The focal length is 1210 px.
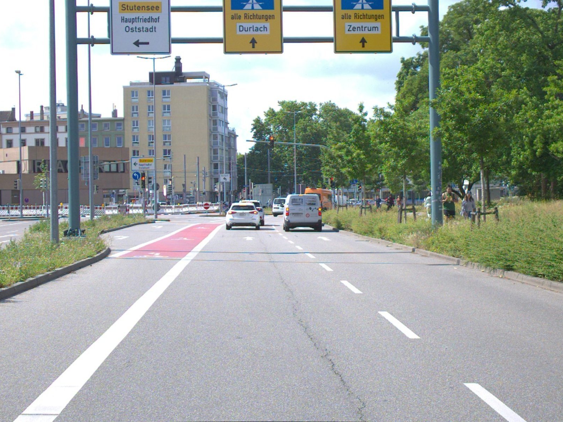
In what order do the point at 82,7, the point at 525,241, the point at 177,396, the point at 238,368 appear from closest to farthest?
the point at 177,396 < the point at 238,368 < the point at 525,241 < the point at 82,7

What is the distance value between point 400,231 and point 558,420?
3251cm

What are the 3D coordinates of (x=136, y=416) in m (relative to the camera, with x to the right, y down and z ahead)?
(-0.98, 1.38, 8.15)

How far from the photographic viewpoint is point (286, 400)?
8.82 metres

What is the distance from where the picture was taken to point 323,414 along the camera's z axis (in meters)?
8.30

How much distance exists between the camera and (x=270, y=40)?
35.3m

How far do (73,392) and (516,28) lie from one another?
58.4 meters

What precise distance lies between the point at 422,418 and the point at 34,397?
9.30 feet

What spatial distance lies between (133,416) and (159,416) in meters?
0.19

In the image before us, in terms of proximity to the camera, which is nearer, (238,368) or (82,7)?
(238,368)

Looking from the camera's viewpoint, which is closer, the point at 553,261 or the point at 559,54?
the point at 553,261

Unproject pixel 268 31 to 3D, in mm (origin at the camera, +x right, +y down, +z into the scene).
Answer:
(-383, -5209, 35275)

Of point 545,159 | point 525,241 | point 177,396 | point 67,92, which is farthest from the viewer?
point 545,159

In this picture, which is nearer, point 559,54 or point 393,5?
point 393,5

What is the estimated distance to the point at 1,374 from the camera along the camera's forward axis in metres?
9.97

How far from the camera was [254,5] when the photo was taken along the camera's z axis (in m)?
35.2

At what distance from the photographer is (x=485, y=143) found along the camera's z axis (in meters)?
28.7

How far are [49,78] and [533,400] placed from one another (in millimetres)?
27747

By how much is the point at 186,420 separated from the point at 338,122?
6346 cm

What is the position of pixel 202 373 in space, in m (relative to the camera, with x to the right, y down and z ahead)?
(-0.66, 1.35, 10.03)

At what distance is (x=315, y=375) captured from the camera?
399 inches

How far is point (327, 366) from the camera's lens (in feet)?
34.9

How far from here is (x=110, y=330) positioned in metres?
13.1
